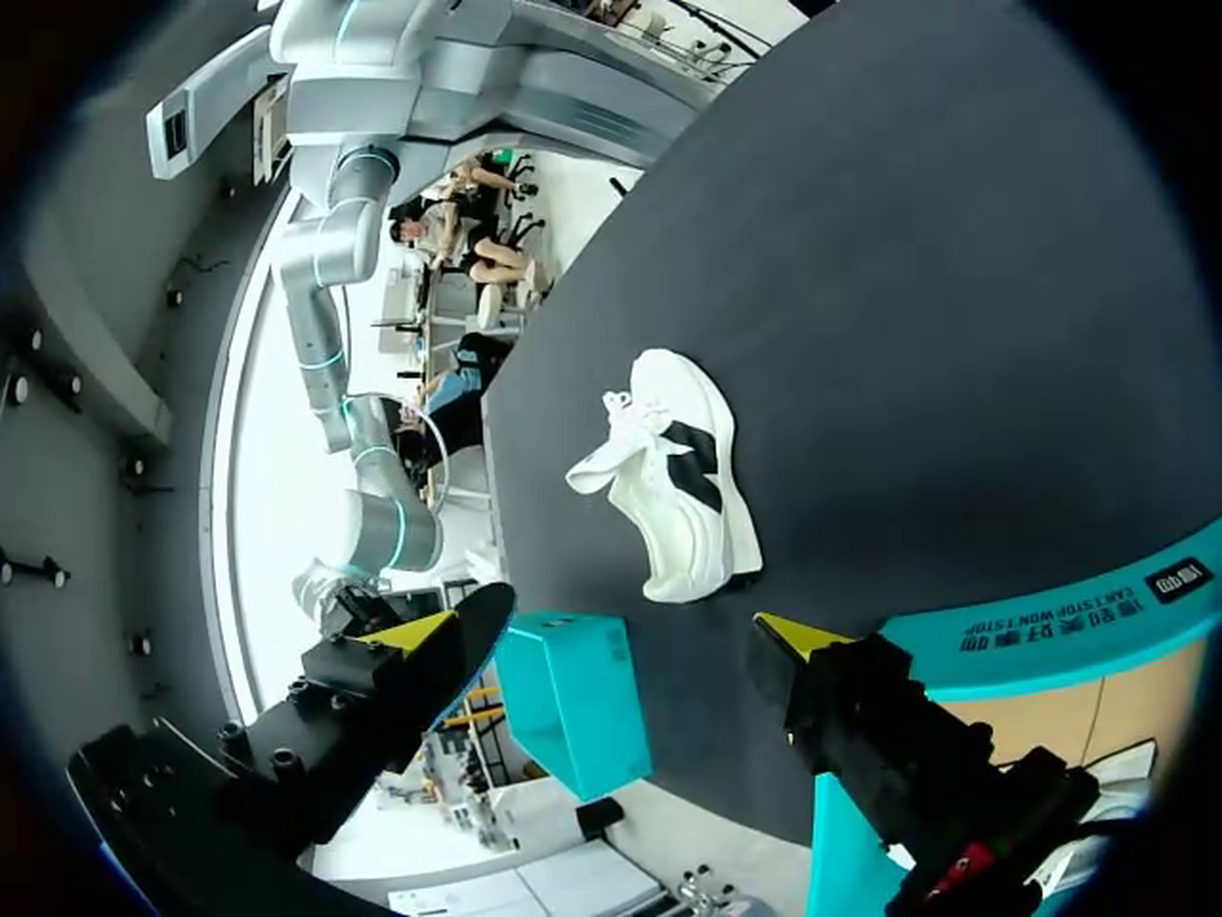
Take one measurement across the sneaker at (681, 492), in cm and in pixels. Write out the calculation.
True span ≈ 24.3 cm
Endpoints: (613, 392), (738, 575)
Span in the image = √((738 − 613)² + (575 − 392)²) = 222 px
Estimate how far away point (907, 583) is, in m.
0.257
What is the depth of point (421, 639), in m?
0.082
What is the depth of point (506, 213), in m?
3.325
